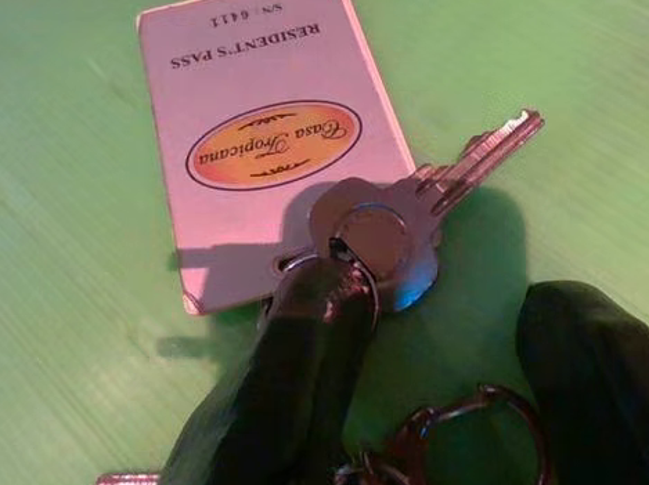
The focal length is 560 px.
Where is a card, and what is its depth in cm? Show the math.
Location: (274, 111)
Edges: (162, 164), (392, 112)
Apparent span = √((392 - 162)² + (164 - 112)²) = 236 px
True span ≈ 5.1 cm
Depth = focal length × true span / apparent span = 560 × 5.1 / 236 = 12.1 cm
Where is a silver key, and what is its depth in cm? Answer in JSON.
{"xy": [385, 225], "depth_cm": 10.6}
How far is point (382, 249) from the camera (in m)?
0.10
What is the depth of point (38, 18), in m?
0.14
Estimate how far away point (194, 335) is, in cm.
10.8
